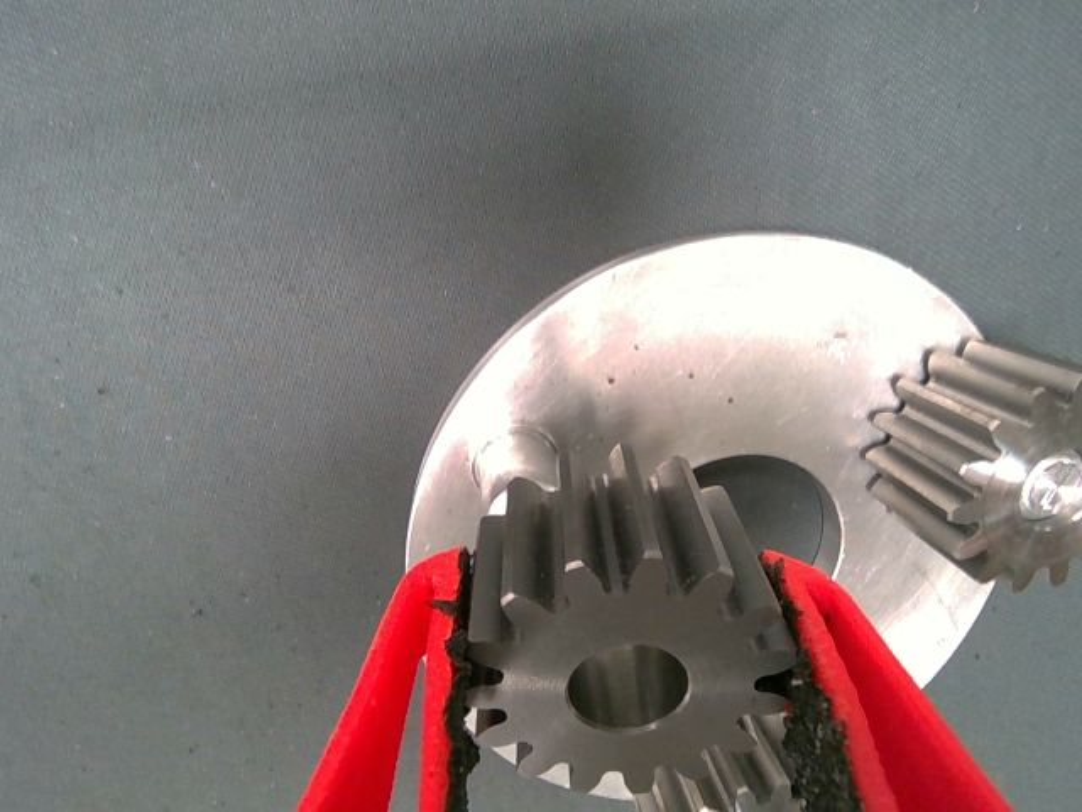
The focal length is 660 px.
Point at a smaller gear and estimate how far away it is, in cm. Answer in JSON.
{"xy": [978, 464], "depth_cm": 11.5}
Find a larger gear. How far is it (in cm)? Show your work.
Pixel: (629, 626)
Edge pixels: (470, 619), (781, 619)
Span in the image = 781 − 470 = 311 px
Physical span ≈ 3.7 cm
Depth = focal length × physical span ÷ span in the image = 660 × 3.7 ÷ 311 = 7.9 cm
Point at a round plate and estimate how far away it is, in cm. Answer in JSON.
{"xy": [704, 351], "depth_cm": 12.8}
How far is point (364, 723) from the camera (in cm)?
6.7
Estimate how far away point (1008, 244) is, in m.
0.140
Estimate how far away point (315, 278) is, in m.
0.118
